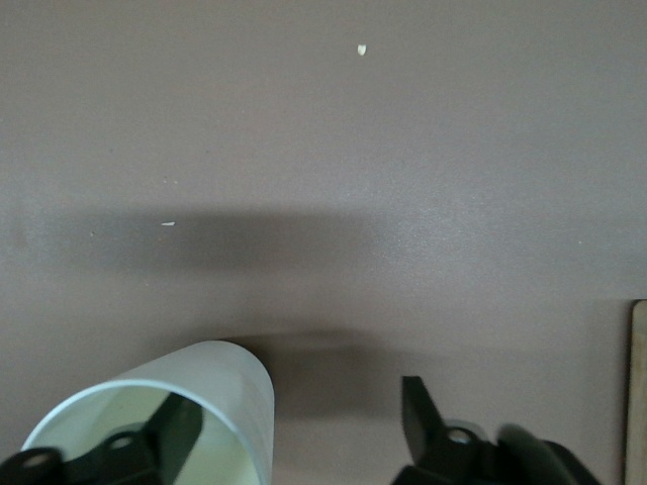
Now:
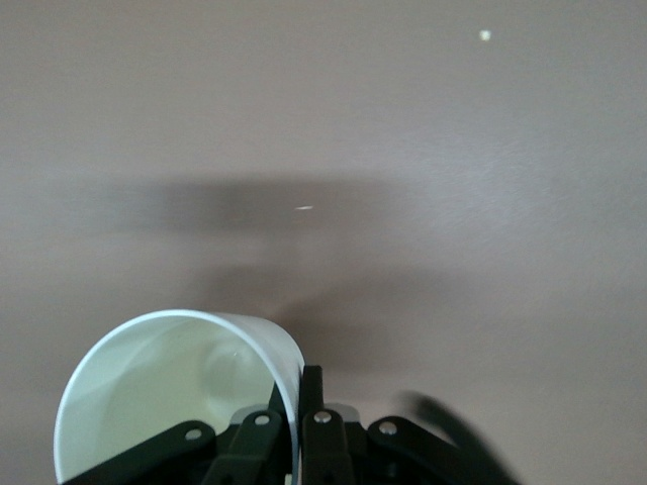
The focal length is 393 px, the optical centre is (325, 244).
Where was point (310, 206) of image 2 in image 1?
[173, 222]
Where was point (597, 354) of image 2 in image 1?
[484, 392]
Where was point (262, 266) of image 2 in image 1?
[117, 288]
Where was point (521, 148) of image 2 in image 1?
[399, 166]
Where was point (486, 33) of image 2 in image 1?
[364, 48]
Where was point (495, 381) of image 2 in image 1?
[375, 423]
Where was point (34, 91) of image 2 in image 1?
out of view
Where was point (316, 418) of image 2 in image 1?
on the gripper
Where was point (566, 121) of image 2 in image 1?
[445, 141]
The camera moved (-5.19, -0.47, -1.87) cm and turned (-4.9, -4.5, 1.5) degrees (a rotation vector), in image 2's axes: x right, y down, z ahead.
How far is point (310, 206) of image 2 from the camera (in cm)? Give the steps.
Match in image 1: (173, 222)
Lens distortion: small
Corrected for the turn = (173, 222) rotated by (4.9, 4.5, -1.5) degrees = (206, 193)
Parallax in x = 206 - 310 = -104 px
Pixels from centre = 206 - 325 = -119 px
Depth = (focal length * move right - pixels from centre * move ahead) / parallax = (393 * (-5.19) - (-119) * (-1.87)) / (-104) = (-2039.67 - 222.53) / (-104) = -2262.2 / (-104) = 21.8 cm
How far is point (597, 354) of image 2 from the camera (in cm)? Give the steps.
Match in image 1: (484, 392)
Lens distortion: small
Corrected for the turn = (484, 392) rotated by (4.9, 4.5, -1.5) degrees = (520, 355)
Parallax in x = 520 - 597 = -77 px
Pixels from centre = 520 - 325 = 195 px
Depth = (focal length * move right - pixels from centre * move ahead) / parallax = (393 * (-5.19) - 195 * (-1.87)) / (-77) = (-2039.67 - (-364.65)) / (-77) = -1675.02 / (-77) = 21.8 cm
